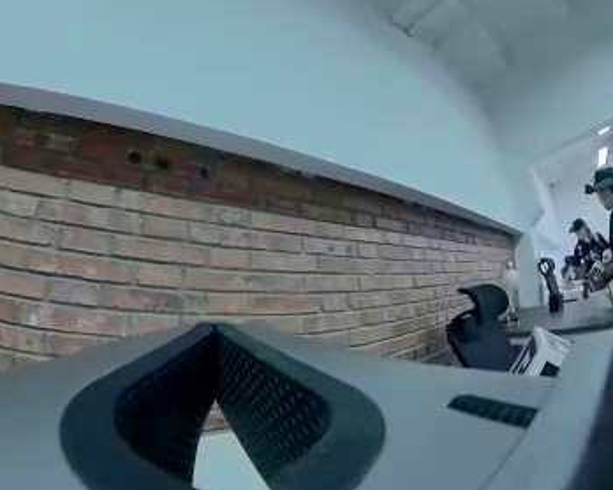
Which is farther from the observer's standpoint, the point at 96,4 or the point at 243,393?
the point at 96,4

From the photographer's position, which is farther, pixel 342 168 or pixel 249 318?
pixel 342 168

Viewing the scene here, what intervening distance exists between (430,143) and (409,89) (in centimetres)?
35.2

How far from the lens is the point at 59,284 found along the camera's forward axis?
424 mm

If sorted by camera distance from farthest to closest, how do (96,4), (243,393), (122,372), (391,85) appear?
(391,85), (96,4), (243,393), (122,372)

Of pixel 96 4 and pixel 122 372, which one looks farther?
pixel 96 4

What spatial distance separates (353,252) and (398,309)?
1.125 feet

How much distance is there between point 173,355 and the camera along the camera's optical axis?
0.08 metres

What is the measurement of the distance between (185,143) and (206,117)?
0.14 metres

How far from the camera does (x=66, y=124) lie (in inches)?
17.46

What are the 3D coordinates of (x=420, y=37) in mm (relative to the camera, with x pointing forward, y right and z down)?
(1942, 1124, -1714)

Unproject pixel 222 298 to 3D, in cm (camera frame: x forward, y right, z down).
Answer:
(67.6, -21.1, 14.6)

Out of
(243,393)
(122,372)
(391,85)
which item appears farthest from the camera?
(391,85)

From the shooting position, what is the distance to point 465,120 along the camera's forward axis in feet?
6.59

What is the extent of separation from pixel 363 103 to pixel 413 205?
1.908 ft

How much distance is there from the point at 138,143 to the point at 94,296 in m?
0.41

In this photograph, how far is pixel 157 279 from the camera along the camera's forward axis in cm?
57.2

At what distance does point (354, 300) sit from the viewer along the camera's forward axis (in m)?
0.98

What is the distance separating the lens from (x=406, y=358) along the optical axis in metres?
1.13

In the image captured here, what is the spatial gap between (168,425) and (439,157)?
1.61 metres

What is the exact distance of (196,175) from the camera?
2.197 ft

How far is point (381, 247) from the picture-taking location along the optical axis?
1.13 meters

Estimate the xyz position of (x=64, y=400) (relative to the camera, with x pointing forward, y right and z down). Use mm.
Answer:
(46, -56, 44)
